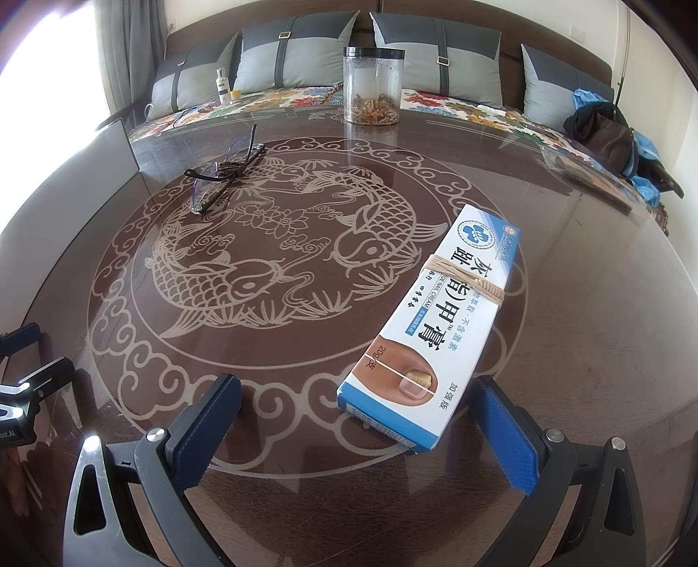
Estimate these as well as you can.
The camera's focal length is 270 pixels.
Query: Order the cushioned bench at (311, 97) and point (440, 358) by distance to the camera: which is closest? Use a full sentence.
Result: Weighing the cushioned bench at (311, 97) against point (440, 358) for camera distance, the nearer is point (440, 358).
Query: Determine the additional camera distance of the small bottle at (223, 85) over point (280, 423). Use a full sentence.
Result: From the camera, the small bottle at (223, 85) is more distant than point (280, 423) by 61.0 cm.
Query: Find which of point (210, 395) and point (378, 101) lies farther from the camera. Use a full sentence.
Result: Of point (210, 395) and point (378, 101), the more remote from the camera is point (378, 101).
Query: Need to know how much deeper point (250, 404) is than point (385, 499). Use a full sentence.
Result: With point (385, 499) set to zero depth, point (250, 404) sits at 2.3 cm.
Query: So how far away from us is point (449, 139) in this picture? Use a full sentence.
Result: From the viewpoint of this photo, point (449, 139) is 29.5 cm away.
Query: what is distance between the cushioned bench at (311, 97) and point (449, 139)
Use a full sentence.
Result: distance from the cushioned bench at (311, 97) to point (449, 139) is roughly 69.2 cm
